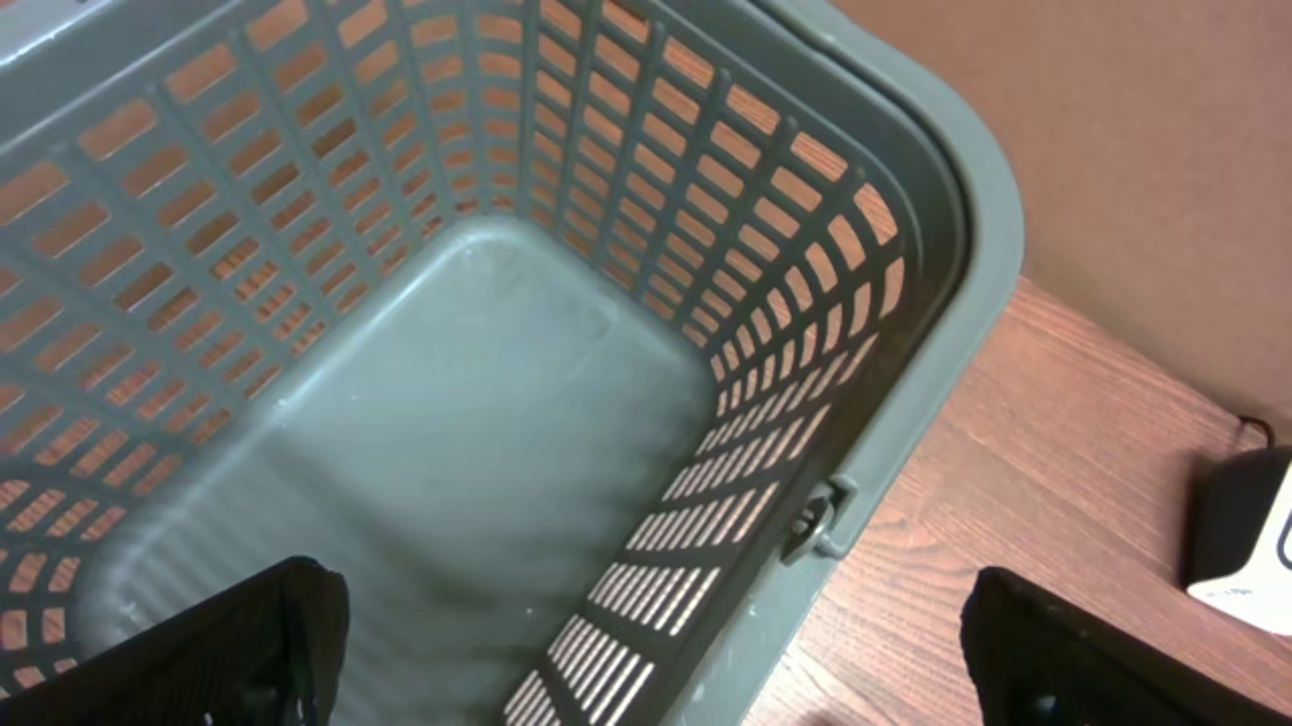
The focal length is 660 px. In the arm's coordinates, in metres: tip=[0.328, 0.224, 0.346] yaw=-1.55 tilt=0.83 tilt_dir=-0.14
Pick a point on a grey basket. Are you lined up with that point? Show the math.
Grey basket: at (505, 285)
Spot straight below the gripper: (549, 606)
Error right in the picture ≈ -0.045 m
Error up in the picture ≈ 0.213 m
Picture right, in the arm's axes = (cos(yaw), sin(yaw)) = (cos(-1.55), sin(-1.55)) = (0.021, -1.000)
Picture up, in the arm's axes = (-sin(yaw), cos(yaw)) = (1.000, 0.021)
Move = error right · picture right + error up · picture up = -0.045 · (0.021, -1.000) + 0.213 · (1.000, 0.021) = (0.212, 0.049) m
Goal = tip + move = (0.328, 0.224) + (0.212, 0.049) = (0.540, 0.273) m
Length of the move = √(0.212² + 0.049²) = 0.218 m
Lined up (within 0.02 m)? 0.218 ≥ 0.02, so no
